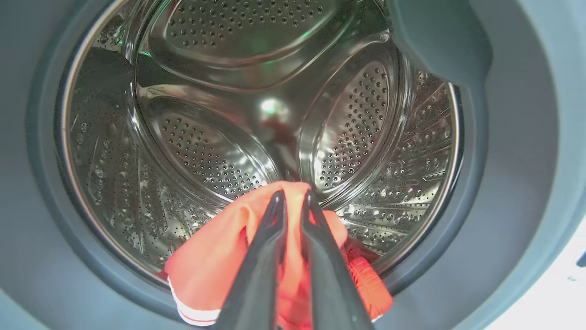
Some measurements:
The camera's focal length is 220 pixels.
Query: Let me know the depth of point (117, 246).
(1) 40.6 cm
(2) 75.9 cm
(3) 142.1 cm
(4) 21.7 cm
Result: 4
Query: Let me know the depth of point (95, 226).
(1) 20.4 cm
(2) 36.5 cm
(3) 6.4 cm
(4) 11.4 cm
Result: 1
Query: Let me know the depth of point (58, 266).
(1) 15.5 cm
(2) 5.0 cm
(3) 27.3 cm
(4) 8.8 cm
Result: 1
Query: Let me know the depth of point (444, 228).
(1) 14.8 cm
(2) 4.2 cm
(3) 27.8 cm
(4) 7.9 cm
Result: 1
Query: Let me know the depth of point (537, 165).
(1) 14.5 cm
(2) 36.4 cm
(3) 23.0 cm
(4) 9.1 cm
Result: 4
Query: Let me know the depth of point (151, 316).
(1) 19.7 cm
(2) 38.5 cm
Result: 1
